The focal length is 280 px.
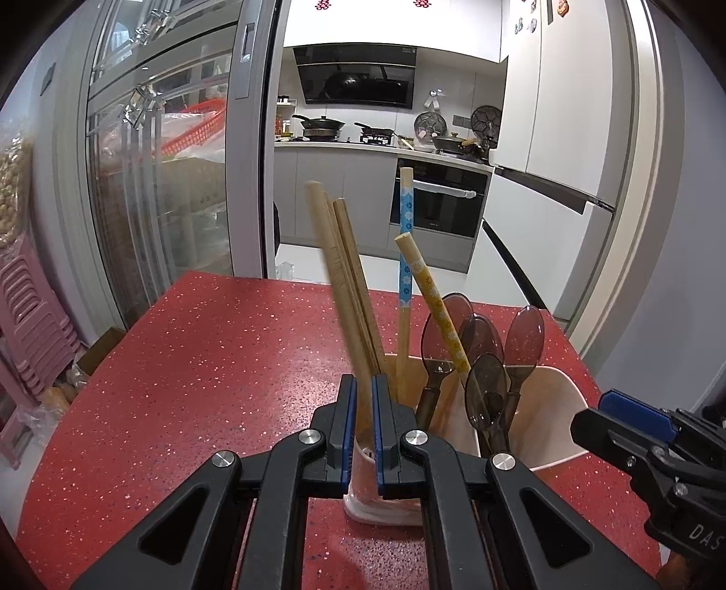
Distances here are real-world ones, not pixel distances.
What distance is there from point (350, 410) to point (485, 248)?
1.214 m

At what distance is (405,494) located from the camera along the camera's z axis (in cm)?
6.6

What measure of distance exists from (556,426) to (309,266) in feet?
5.661

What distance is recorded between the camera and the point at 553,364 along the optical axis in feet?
1.198

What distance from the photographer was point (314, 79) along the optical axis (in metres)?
1.665

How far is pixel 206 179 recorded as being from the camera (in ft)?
1.770

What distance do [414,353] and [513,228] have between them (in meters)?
0.715

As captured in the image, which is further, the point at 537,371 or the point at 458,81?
the point at 458,81

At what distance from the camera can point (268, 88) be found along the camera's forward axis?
12.97 inches

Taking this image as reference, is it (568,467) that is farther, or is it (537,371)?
(568,467)

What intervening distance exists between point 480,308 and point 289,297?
1.115ft

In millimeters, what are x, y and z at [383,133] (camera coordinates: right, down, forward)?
(122, -1248, 1691)

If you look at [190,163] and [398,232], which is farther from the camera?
[398,232]

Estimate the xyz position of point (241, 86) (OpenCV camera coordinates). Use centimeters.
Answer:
(-20.0, -35.9, 30.9)

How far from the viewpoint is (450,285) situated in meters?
1.733

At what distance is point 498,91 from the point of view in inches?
59.27

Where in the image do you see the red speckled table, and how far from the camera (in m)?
[204, 363], 0.308 m

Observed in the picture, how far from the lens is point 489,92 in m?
1.535
